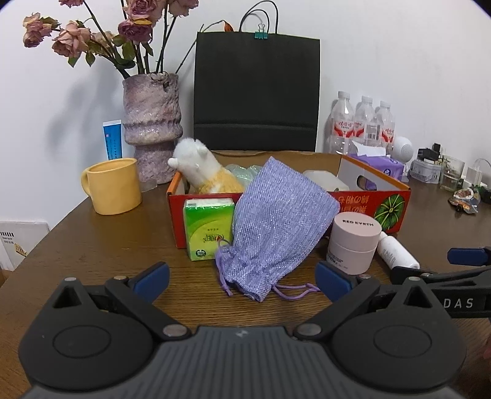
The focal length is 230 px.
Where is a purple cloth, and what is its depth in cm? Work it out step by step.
Location: (284, 214)
Edge pixels: (234, 216), (305, 257)
Apparent span = sqrt((305 - 234)**2 + (257 - 216)**2) = 82 px
Physical span ~ 8.3 cm
Distance = focal length * physical span / apparent span = 230 * 8.3 / 82 = 23.3 cm
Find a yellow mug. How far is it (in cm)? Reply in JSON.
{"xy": [111, 183], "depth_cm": 32.3}
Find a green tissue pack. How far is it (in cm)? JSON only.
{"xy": [208, 218], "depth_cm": 22.4}
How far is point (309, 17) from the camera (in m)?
0.433
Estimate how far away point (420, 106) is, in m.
0.549
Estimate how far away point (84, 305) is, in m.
0.062
